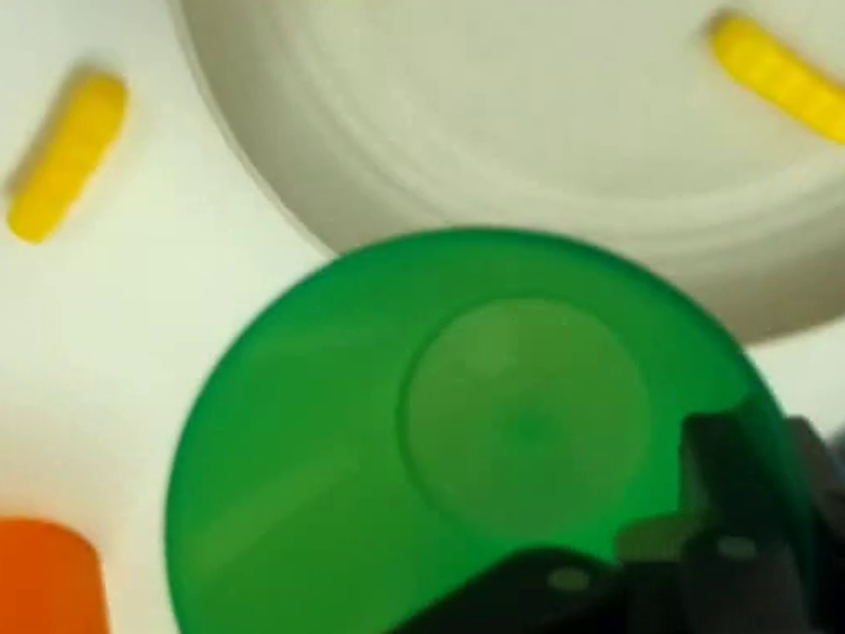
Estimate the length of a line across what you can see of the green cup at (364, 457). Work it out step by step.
Physical size ~ 8.3 cm
Edge pixels: (165, 546), (701, 308)
Size in pixels = sqrt((701 - 165)**2 + (546 - 308)**2) = 586 px
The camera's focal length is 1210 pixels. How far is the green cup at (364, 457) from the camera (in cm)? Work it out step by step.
Depth = focal length * physical size / size in pixels = 1210 * 8.3 / 586 = 17.1 cm
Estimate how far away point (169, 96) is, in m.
0.318
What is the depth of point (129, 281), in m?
0.358
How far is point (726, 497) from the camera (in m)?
0.141
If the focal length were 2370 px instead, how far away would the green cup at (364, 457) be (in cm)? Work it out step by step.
Depth = focal length * physical size / size in pixels = 2370 * 8.3 / 586 = 33.6 cm
